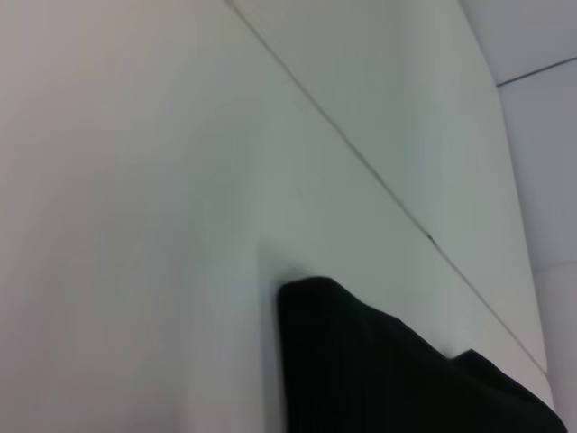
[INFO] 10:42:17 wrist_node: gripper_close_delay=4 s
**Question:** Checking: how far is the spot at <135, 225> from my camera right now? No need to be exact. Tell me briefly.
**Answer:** That's 189mm.

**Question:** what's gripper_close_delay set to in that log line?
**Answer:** 4 s

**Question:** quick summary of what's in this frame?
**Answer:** A close, slightly blurry view of a smooth pale surface crossed by a thin dark line, with a black shape at the bottom and more pale panels at the right.

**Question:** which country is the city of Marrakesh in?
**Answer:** Marrakesh is in Morocco.

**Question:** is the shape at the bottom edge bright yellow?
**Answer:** No, the shape at the bottom edge is black.

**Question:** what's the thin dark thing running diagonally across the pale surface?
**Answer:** a seam or thin line

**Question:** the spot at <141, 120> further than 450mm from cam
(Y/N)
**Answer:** N

